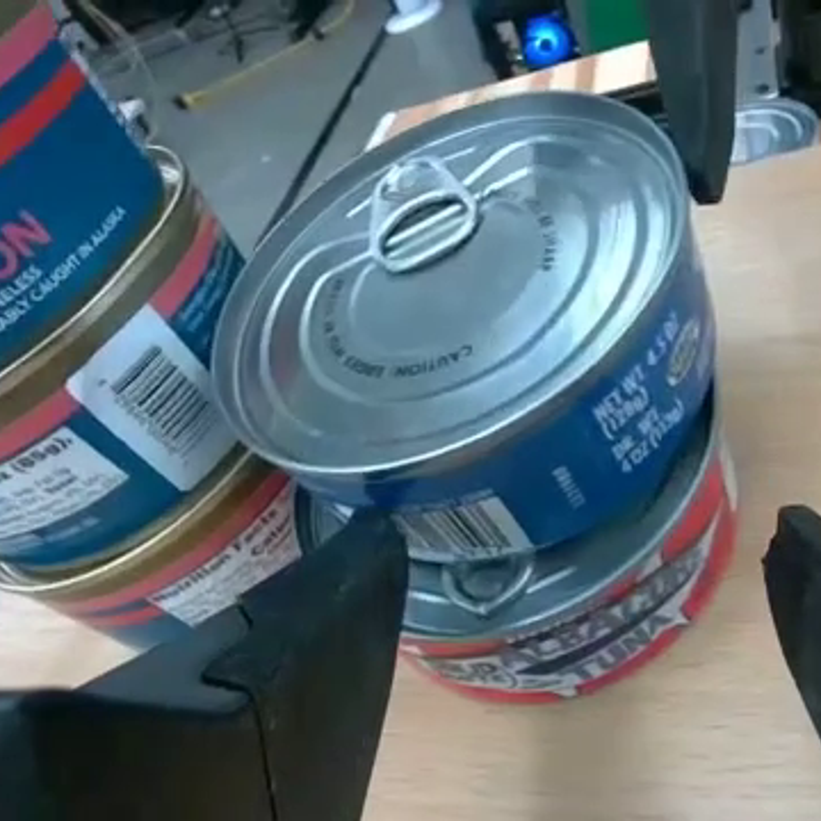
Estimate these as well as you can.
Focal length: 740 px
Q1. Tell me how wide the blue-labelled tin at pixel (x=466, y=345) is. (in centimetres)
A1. Around 7.3 cm.

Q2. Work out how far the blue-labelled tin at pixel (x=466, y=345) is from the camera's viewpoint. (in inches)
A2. Around 3.8 in.

